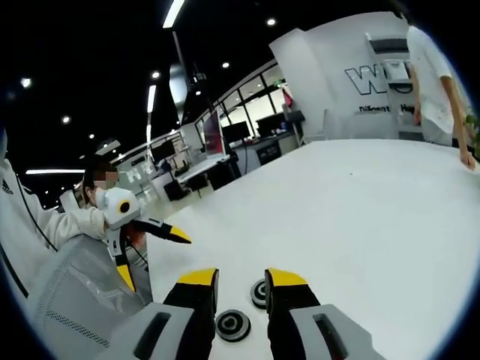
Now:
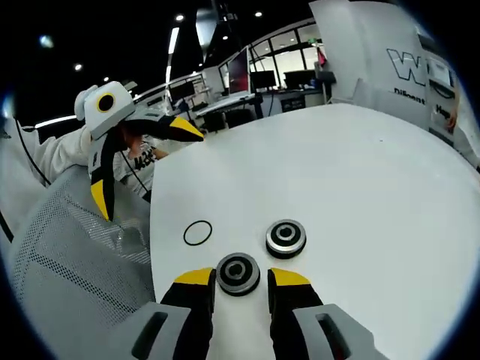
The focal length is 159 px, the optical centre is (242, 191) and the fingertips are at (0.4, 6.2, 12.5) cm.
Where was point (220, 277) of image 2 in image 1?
[218, 328]
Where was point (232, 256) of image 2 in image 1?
[226, 312]
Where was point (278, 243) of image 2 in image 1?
[262, 298]
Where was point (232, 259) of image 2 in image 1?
[226, 314]
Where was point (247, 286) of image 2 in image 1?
[240, 333]
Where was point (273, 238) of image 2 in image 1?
[257, 295]
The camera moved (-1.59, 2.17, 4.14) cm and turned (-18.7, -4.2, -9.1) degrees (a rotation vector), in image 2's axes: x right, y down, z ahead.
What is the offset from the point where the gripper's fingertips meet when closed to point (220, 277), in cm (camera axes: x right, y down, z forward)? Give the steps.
In image 1: (218, 328)
Lens distortion: too large to triangulate
Estimated depth ≈ 13.1 cm
Right of the camera ≈ -2.0 cm
Down from the camera ≈ 7.9 cm
From the fingertips = (right, down, depth) - fingertips = (-2.0, 7.9, 13.1) - (0.4, 6.2, 12.5) = (-2.4, 1.7, 0.6) cm
Between the fingers? maybe
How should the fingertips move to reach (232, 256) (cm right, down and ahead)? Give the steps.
In image 1: (226, 312)
Lens distortion: too large to triangulate
Estimated depth ≈ 14.8 cm
Right of the camera ≈ -0.9 cm
Down from the camera ≈ 6.3 cm
From the fingertips = (right, down, depth) - fingertips = (-0.9, 6.3, 14.8) - (0.4, 6.2, 12.5) = (-1.3, 0.1, 2.3) cm
Between the fingers? no
